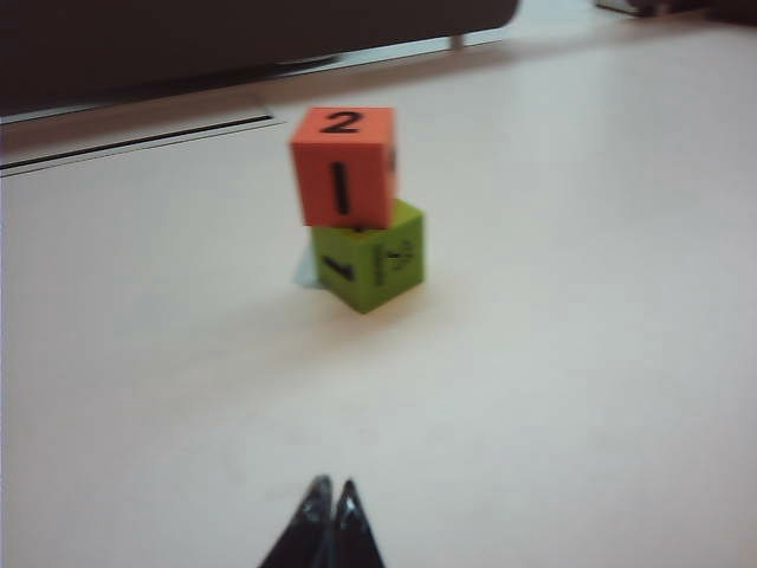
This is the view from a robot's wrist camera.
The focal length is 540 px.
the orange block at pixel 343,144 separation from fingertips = 21 centimetres.
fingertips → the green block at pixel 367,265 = 22 centimetres.
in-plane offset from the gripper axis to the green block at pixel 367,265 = 1 centimetre to the left; 6 centimetres down.
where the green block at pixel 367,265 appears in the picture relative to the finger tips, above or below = Above.
